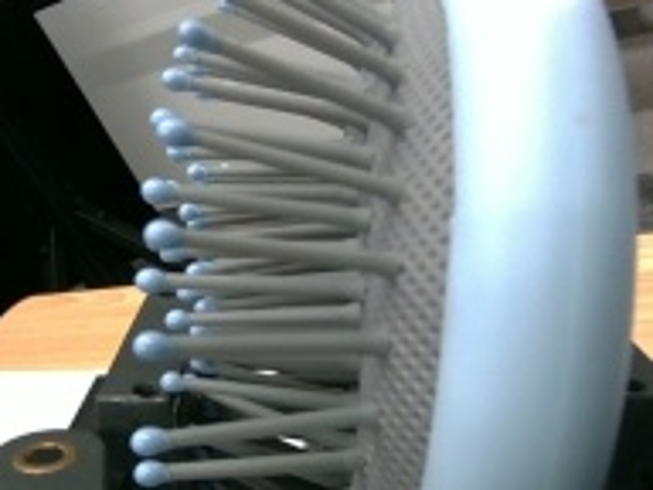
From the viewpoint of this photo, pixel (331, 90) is 3 inches away.
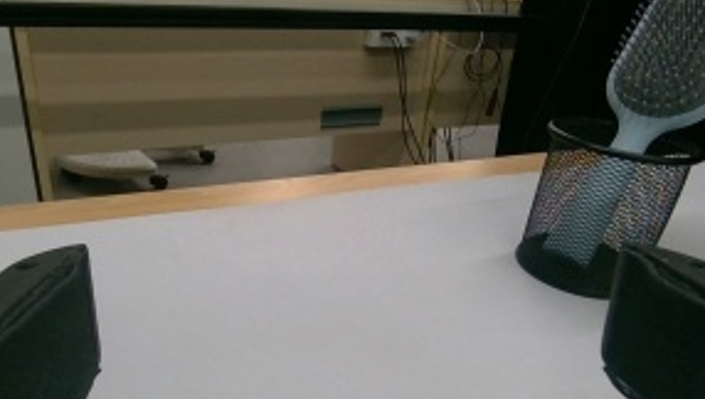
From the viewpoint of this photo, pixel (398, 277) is 14 inches away.
